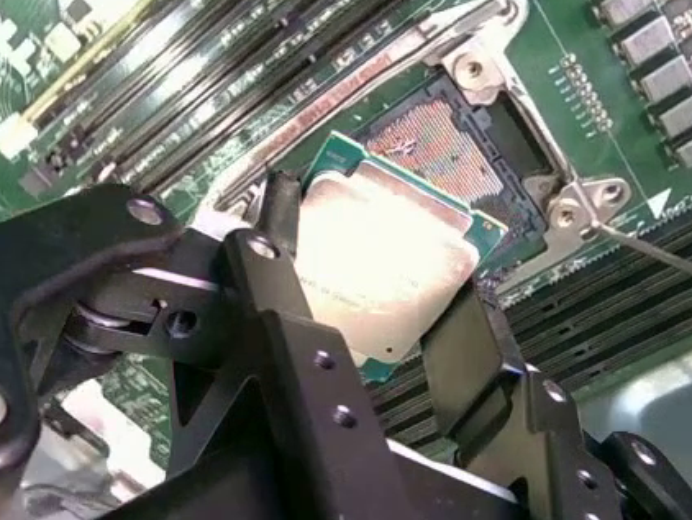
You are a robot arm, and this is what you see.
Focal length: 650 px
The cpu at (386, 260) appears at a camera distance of 14.5 cm.
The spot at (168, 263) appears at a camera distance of 10.3 cm.
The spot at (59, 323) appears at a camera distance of 8.8 cm.
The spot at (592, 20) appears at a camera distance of 15.1 cm.
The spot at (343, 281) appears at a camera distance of 14.7 cm.
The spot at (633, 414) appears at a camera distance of 20.0 cm.
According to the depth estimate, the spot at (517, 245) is 18.0 cm from the camera.
